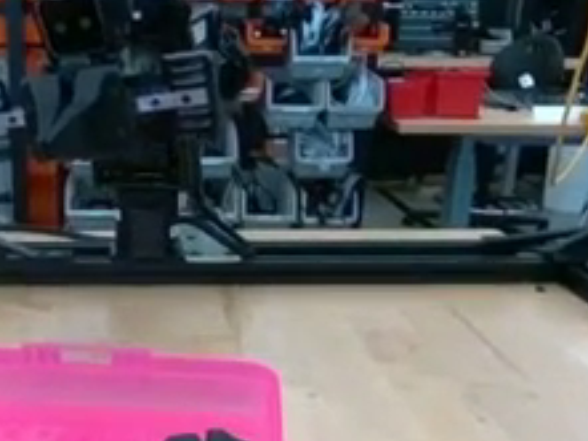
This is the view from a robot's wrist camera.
farther-by pixel (363,107) vs pixel (581,274) = 141.6 cm
farther-by pixel (442,296) vs pixel (578,394) = 17.3 cm
farther-by pixel (243,333) vs pixel (552,437) = 12.3 cm
pixel (456,75) depth value = 234.6 cm
point-to-point distance pixel (243,333)–pixel (456,75) = 180.8 cm
